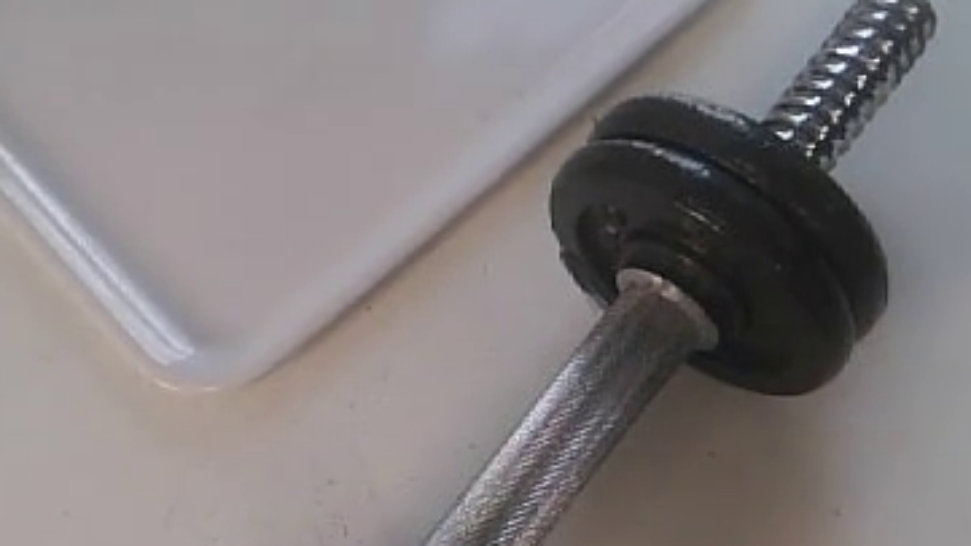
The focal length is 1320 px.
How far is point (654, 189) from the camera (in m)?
0.328
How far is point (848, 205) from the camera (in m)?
0.320
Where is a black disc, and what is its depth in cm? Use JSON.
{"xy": [644, 205], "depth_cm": 33.5}
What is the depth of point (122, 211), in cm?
43.9
